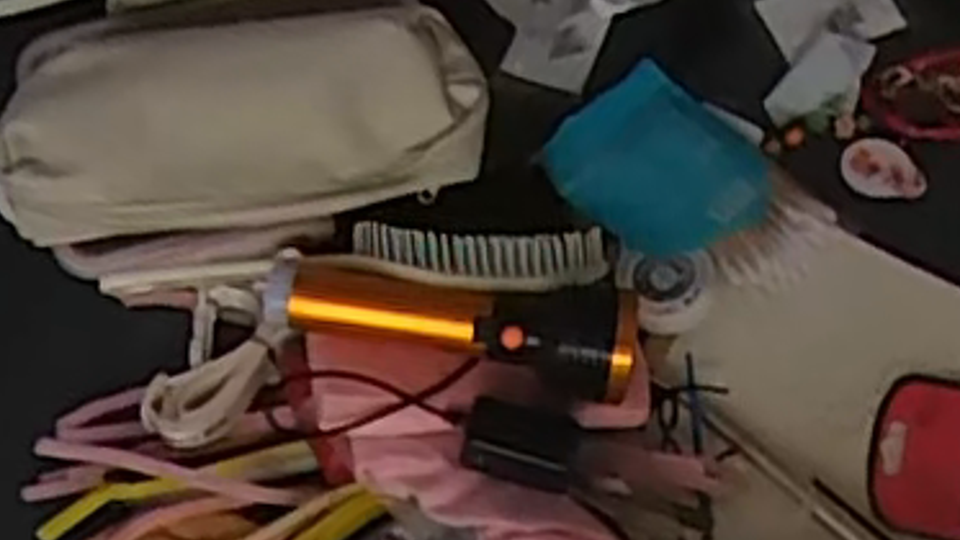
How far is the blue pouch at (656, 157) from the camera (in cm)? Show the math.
Edges: (588, 101), (749, 227)
Actual size ≈ 10.3 cm
Size in the image = √((749 - 588)² + (227 - 101)²) = 204 px
Focal length ≈ 1470 px
Distance from the camera = focal length · actual size / size in the image = 1470 · 10.3 / 204 = 74.2 cm
